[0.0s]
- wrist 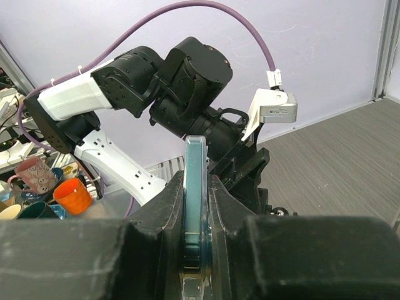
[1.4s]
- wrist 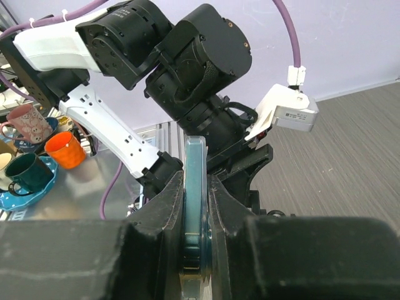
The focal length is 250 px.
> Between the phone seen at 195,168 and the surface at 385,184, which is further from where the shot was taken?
From the camera's viewpoint, the farther of the surface at 385,184 and the phone seen at 195,168 is the surface at 385,184.
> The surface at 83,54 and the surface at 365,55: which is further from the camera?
In this photo, of the surface at 83,54 and the surface at 365,55, the more distant one is the surface at 365,55.
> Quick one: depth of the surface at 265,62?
The distance from the camera to the surface at 265,62 comes out to 0.695 m.
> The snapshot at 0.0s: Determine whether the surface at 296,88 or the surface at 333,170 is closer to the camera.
Of the surface at 296,88 and the surface at 333,170, the one in front from the camera's view is the surface at 333,170.
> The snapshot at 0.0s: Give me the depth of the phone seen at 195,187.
The camera is separated from the phone seen at 195,187 by 0.111 m.
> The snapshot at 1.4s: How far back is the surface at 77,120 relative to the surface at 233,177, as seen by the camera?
The depth of the surface at 77,120 exceeds that of the surface at 233,177 by 0.147 m.
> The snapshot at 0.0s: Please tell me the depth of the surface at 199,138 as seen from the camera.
The estimated depth of the surface at 199,138 from the camera is 0.129 m.
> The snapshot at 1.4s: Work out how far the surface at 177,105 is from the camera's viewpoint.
Along the camera's viewing axis, the surface at 177,105 is 0.263 m out.
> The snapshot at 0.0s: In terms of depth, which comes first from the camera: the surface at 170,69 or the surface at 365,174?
Depth-wise, of the surface at 170,69 and the surface at 365,174, the nearer is the surface at 170,69.
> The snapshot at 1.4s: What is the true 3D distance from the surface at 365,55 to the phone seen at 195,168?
Taking depth into account, the surface at 365,55 and the phone seen at 195,168 are 0.818 m apart.
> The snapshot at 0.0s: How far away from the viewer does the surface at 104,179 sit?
The camera sees the surface at 104,179 at a depth of 0.844 m.
